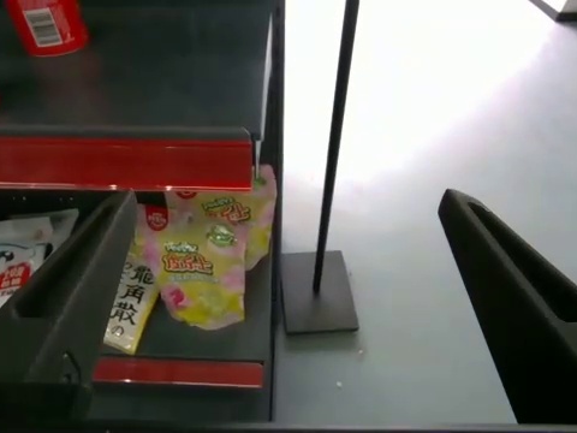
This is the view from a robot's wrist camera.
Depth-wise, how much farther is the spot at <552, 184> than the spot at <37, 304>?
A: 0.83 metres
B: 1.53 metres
B: 1.53 metres
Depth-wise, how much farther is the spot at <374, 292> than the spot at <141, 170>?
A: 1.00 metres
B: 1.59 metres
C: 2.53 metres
A: 1.00 metres
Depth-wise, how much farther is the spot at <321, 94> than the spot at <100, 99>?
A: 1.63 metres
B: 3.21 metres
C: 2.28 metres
A: 1.63 metres
